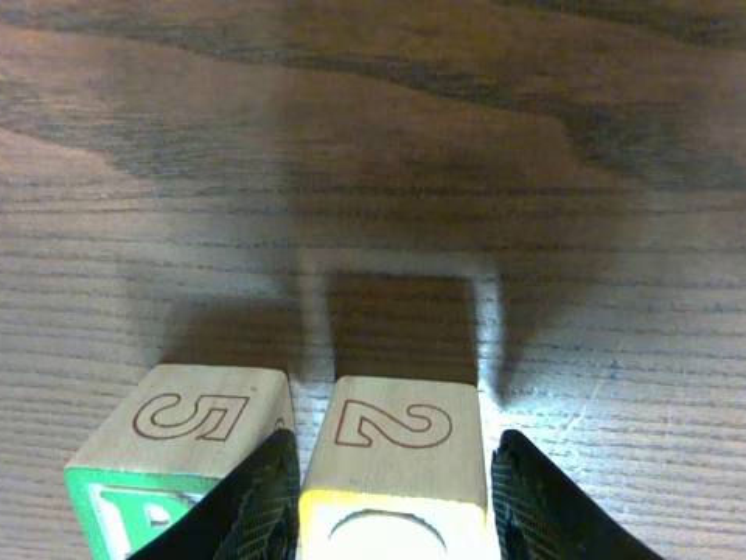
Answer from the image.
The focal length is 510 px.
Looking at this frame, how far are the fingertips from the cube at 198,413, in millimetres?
36mm
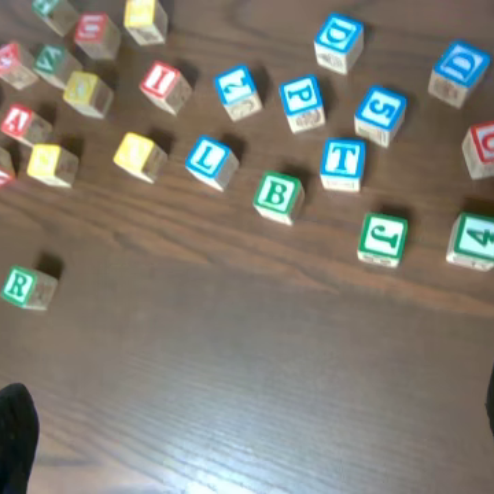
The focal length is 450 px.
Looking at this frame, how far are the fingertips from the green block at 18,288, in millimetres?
354mm
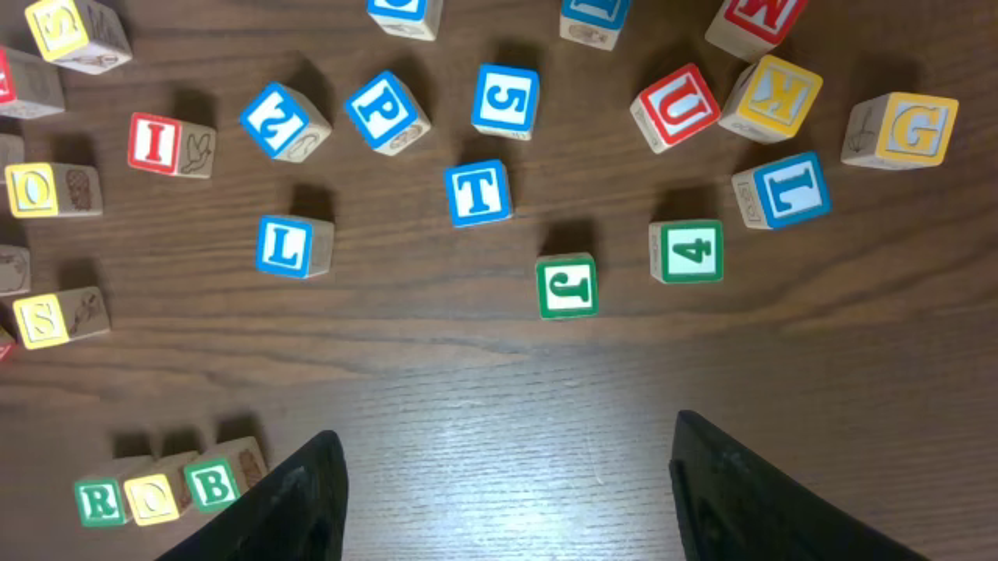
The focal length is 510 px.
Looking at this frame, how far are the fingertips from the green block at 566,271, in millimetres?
171mm
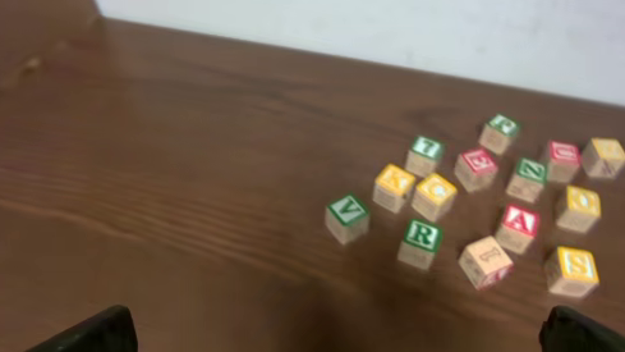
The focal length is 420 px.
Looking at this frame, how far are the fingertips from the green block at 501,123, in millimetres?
430mm
